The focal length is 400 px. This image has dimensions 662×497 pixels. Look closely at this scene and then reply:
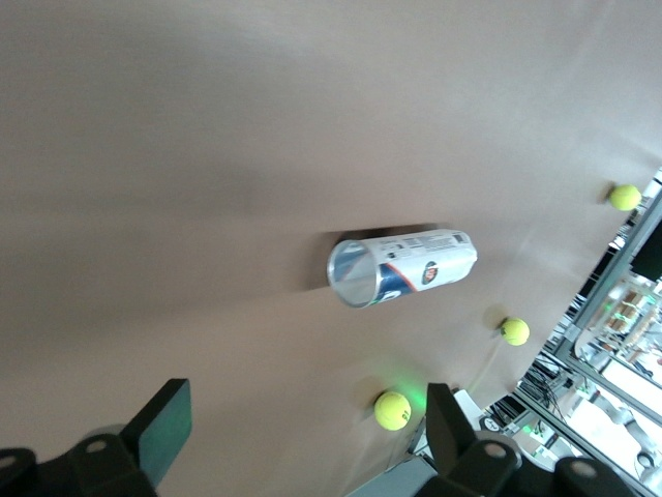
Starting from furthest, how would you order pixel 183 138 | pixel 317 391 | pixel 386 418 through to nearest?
pixel 386 418, pixel 317 391, pixel 183 138

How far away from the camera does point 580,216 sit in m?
0.997

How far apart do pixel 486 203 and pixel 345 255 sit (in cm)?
31.1

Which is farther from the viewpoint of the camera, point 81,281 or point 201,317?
point 201,317

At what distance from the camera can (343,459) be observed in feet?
2.607

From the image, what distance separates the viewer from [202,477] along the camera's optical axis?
50.7 centimetres

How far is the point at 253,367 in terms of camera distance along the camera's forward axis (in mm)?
462

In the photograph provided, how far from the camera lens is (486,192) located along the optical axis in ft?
2.023

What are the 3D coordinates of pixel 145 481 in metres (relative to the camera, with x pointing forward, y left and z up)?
(0.086, 0.041, -0.050)

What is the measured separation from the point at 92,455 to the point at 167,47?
0.235 m

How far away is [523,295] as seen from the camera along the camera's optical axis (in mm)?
1025

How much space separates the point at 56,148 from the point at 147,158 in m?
0.052

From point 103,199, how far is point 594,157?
93.1cm

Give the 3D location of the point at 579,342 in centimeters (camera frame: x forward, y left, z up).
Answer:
(210.3, -129.8, -47.1)

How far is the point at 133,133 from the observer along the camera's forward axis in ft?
0.854

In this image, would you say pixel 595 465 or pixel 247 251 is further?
pixel 247 251

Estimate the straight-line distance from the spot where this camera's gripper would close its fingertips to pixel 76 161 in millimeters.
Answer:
209

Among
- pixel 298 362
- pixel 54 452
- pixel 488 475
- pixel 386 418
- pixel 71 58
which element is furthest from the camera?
pixel 386 418

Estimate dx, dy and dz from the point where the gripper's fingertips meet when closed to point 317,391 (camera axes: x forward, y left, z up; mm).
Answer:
(421, 15, -141)

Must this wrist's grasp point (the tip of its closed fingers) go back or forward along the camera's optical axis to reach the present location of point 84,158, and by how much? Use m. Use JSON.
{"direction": "forward", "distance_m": 0.085}

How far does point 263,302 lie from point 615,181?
1.059m

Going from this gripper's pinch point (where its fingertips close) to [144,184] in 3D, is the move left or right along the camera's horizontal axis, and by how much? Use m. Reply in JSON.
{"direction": "left", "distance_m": 0.124}

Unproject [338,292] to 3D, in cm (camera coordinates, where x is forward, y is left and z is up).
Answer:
(45.4, -0.5, -4.5)

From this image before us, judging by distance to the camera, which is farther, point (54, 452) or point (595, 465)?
point (54, 452)

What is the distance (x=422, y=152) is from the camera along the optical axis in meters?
0.465

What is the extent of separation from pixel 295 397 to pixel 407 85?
1.366 ft

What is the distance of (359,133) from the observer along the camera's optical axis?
15.20 inches
